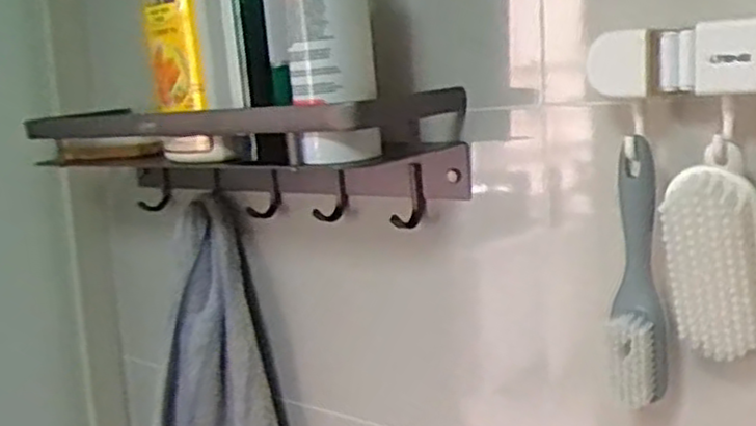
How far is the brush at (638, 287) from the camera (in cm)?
55.0
